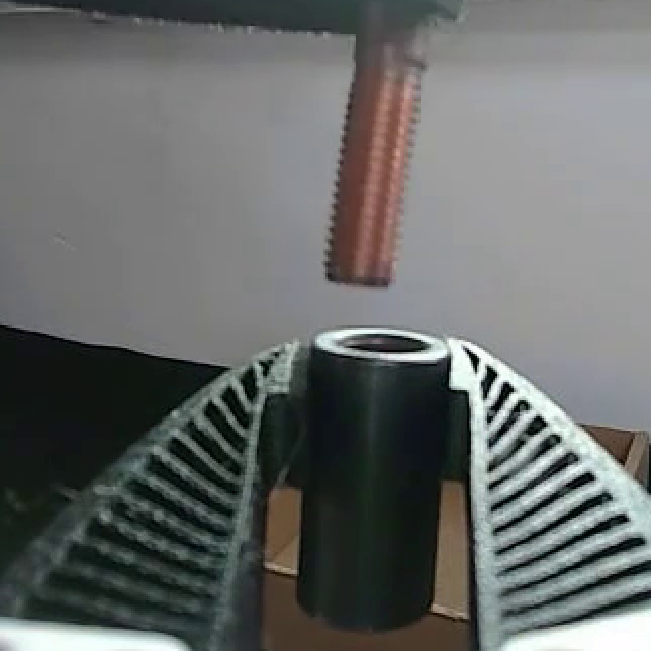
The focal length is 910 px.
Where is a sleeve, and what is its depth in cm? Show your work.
Position in the image: (373, 482)
Edges: (350, 630), (386, 329)
Size in pixels = sqrt((386 - 350)^2 + (630 - 329)^2) = 303 px
Real size ≈ 4.0 cm
Depth = focal length * real size / size in pixels = 910 * 4.0 / 303 = 12.0 cm
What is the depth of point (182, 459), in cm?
10.5
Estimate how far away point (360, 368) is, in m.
0.120
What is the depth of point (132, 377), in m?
0.660
